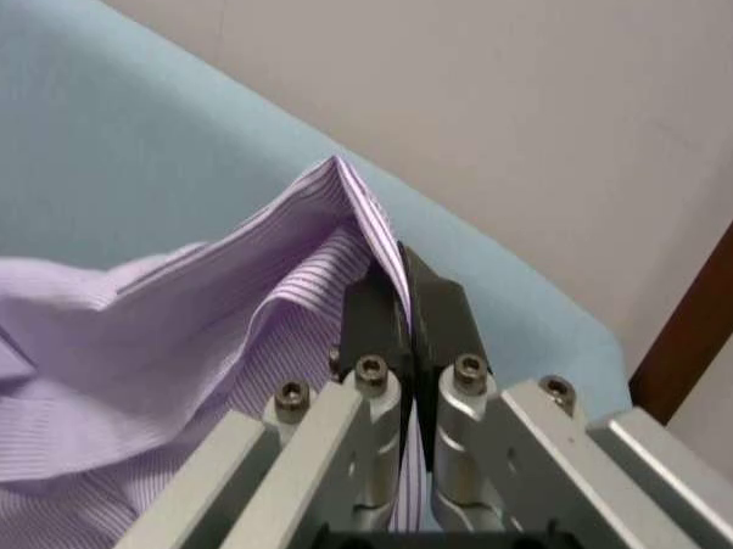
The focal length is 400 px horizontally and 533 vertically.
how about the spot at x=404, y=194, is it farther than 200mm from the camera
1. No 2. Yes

2

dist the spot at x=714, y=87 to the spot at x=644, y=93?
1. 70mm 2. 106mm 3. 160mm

1

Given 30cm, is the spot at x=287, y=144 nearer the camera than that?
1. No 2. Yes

1

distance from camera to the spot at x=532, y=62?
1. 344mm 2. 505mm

2

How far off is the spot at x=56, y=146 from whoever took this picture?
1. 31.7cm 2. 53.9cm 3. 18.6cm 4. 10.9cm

2

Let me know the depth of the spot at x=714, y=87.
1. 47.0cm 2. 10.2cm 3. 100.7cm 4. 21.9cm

1

